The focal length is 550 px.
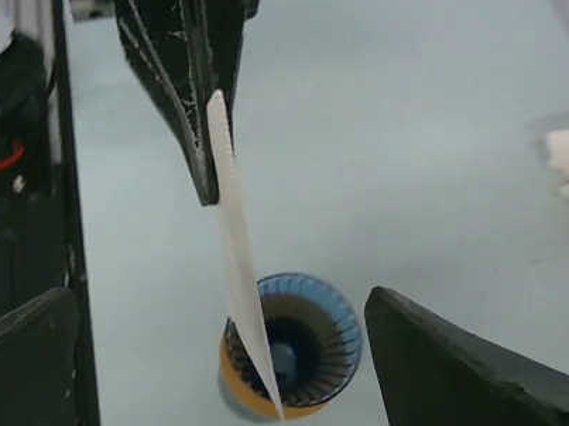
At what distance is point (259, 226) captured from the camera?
639 mm

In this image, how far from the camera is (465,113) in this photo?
75.6 centimetres

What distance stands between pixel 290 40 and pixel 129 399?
20.23 inches

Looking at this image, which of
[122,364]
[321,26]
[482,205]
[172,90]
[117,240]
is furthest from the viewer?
[321,26]

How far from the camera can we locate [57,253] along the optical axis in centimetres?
58.5

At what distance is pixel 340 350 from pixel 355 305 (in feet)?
0.684

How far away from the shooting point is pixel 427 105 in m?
0.754

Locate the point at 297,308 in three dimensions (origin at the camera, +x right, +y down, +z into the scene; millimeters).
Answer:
(9, 75, 434)

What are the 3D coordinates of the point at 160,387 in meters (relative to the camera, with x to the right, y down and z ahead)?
(-0.126, 0.177, 0.542)

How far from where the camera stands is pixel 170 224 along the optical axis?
2.046 feet

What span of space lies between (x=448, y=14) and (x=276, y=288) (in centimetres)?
59.3

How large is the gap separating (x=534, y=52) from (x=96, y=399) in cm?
73.7

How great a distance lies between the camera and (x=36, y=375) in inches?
4.44

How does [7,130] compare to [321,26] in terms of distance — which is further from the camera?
[321,26]

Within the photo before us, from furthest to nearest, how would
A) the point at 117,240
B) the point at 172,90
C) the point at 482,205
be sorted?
the point at 482,205, the point at 117,240, the point at 172,90

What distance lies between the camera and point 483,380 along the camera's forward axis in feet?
0.286

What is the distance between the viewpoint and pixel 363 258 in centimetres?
64.0

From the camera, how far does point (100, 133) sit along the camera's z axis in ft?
2.188

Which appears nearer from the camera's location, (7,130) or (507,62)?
(7,130)

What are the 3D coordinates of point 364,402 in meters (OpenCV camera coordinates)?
(0.081, 0.194, 0.566)

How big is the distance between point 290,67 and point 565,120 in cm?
37.0

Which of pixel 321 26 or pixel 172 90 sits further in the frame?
pixel 321 26
